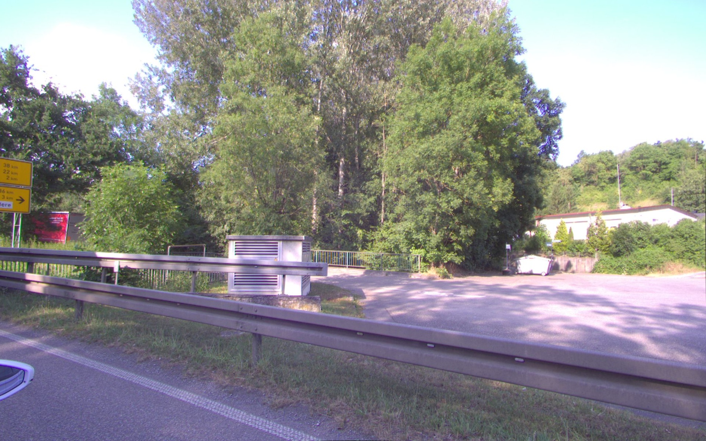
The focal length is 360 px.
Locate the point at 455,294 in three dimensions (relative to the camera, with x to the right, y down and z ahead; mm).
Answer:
(3993, 2552, 14164)

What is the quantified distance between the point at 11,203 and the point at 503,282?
22488 mm

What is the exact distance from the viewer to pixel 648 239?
3820 centimetres

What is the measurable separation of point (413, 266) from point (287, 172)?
406 inches

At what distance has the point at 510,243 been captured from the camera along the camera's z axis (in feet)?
95.5

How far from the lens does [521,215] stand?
26.6 meters

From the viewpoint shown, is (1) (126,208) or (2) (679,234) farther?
(2) (679,234)

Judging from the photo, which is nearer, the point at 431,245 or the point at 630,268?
the point at 431,245

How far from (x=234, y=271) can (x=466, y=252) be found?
17688 mm

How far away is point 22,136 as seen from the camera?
20.2 metres

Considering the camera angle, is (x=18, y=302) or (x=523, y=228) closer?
(x=18, y=302)

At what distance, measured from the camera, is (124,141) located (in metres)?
25.6

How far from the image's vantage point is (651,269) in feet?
114

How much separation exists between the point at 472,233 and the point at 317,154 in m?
10.6

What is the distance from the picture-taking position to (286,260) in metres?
9.96

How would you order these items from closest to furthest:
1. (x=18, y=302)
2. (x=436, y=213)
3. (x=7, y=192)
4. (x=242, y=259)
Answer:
(x=18, y=302) < (x=242, y=259) < (x=7, y=192) < (x=436, y=213)

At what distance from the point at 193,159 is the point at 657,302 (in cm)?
3149

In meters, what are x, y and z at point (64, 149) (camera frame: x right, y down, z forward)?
(-17.04, -4.43, 21.28)

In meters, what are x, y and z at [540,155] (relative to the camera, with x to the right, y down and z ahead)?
(14.28, -5.27, 27.57)

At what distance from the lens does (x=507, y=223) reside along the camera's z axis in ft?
82.8

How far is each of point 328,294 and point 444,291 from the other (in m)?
5.47

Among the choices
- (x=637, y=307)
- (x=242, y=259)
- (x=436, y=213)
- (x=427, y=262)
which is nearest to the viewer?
(x=242, y=259)

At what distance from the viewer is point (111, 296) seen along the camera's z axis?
5.33m
